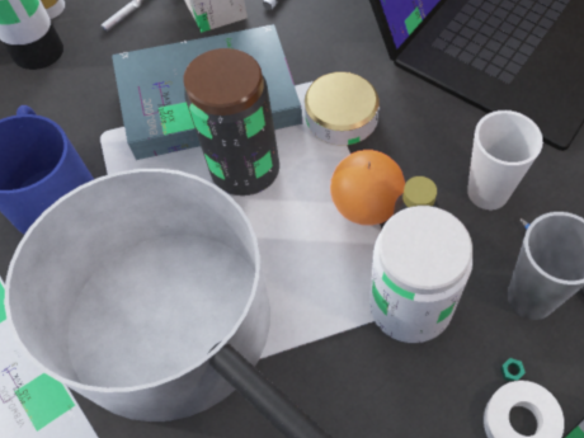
Input: Depth of the cup at <557, 257> from the viewer? Round it. Reply in plain English.
Output: It's 58 centimetres away.
Input: Check: the pot at <159, 309> nearer than 100 centimetres to camera? (yes/no)
Output: Yes
Input: Guess how far the mug at <23, 164> is from the lens. Round it. Reply in plain English.
Output: Maybe 71 centimetres.
Input: Point <391, 27> or point <117, 418>: which one is nearer the camera? Reply in plain English.
Output: Point <117, 418>, I think.
Input: Estimate the camera's range to point <146, 182>. Round it. Reply in plain English.
Output: The depth is 59 centimetres.
Input: Is it point <551, 318> or point <339, 106> that's farther from the camera? Reply in plain English.
Output: It would be point <339, 106>.
